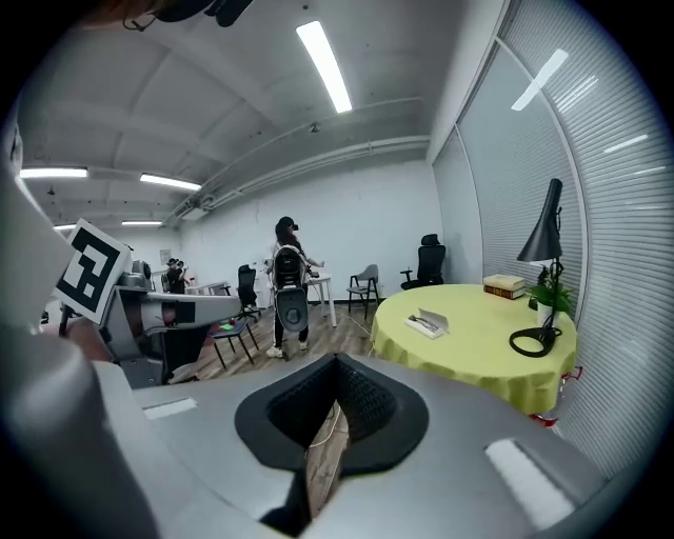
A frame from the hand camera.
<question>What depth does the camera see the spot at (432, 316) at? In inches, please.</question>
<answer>23.4 in or so.</answer>
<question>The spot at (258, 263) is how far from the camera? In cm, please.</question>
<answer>368.0 cm, roughly.</answer>
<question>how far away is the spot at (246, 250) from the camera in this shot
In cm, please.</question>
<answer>Close to 375.3 cm.</answer>
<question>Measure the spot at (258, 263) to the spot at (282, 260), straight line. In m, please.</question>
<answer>Close to 2.526 m.</answer>
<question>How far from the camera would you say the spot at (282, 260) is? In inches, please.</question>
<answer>Approximately 61.7 in.</answer>
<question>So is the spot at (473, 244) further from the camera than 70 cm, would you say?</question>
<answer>yes</answer>
